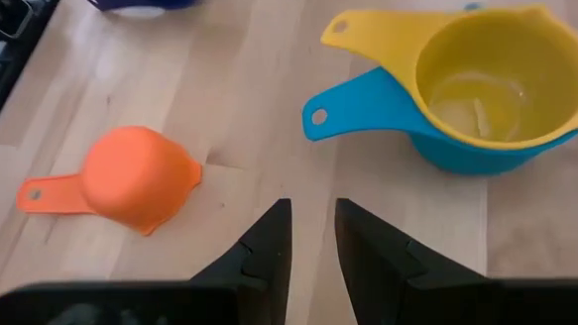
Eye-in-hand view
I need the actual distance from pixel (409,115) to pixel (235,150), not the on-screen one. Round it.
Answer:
5 inches.
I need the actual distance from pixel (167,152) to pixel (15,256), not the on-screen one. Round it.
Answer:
6 inches.
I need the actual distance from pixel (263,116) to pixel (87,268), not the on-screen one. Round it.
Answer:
6 inches.
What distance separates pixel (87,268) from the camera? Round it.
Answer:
9 inches.
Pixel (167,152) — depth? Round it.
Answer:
8 inches.
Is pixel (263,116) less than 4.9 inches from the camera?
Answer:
No.
